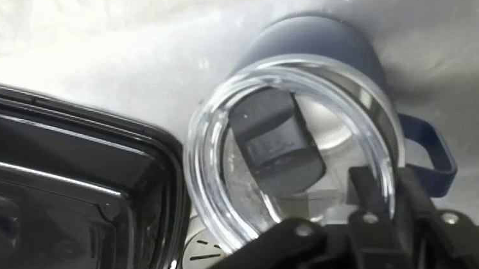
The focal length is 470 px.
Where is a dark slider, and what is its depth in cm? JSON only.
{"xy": [275, 141], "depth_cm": 19.3}
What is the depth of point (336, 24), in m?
0.261
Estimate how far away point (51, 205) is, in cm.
27.6
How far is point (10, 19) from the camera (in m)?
0.283
